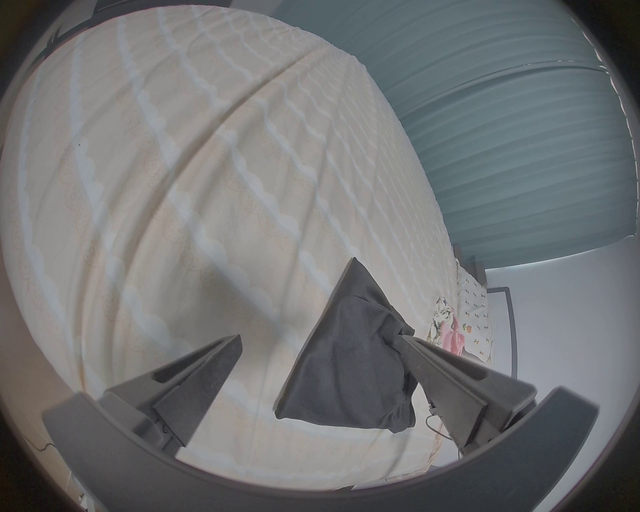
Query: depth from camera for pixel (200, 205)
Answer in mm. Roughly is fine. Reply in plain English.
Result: Around 124 mm.
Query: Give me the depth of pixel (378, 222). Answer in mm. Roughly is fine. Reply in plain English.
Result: I'd estimate 333 mm.
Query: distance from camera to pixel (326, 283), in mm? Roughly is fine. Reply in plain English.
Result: Approximately 214 mm.
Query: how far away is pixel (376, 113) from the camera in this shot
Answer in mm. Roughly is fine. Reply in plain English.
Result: 509 mm.
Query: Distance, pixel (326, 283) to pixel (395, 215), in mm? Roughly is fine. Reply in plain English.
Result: 292 mm
